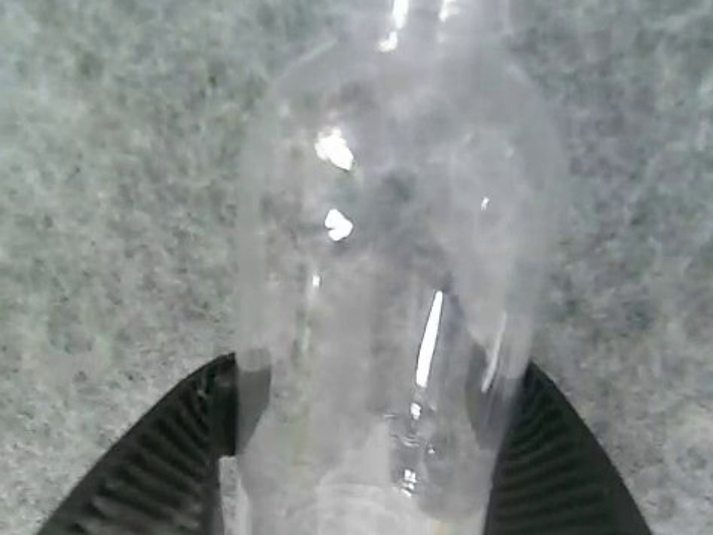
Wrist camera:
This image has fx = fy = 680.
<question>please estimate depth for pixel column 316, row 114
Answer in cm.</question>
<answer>~10cm</answer>
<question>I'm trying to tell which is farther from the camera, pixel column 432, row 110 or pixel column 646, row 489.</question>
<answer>Pixel column 646, row 489</answer>
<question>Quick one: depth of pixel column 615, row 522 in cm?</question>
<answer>~8cm</answer>
